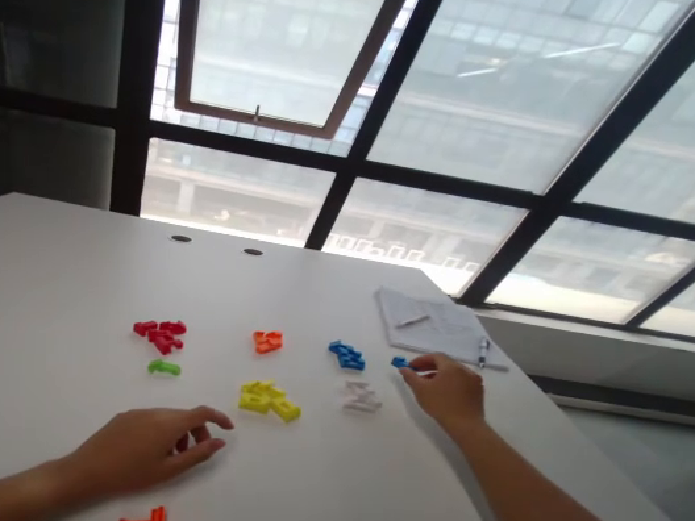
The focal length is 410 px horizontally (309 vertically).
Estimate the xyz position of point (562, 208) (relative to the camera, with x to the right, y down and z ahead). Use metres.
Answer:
(0.798, -0.244, 2.018)

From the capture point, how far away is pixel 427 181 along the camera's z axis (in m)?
1.785

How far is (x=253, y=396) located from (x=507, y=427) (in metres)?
0.380

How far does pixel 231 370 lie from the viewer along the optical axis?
1.755 feet

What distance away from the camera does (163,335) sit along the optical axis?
0.531 m

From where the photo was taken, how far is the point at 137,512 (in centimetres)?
26.4

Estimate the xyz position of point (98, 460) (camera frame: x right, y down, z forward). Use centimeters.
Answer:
(-19.8, 21.6, 26.7)

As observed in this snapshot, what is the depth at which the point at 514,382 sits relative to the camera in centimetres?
76.6

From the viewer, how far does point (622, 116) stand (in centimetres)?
188.8

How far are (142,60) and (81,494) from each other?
1.763 metres

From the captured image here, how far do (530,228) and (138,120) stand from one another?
163.6 centimetres

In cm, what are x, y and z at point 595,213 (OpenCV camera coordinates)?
(92.8, -21.4, 205.8)

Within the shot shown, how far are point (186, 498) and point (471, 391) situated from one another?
37.2 centimetres

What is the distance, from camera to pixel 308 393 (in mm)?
530

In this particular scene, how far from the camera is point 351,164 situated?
166.1cm

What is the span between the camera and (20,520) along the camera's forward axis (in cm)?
20.9

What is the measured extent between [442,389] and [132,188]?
60.84 inches
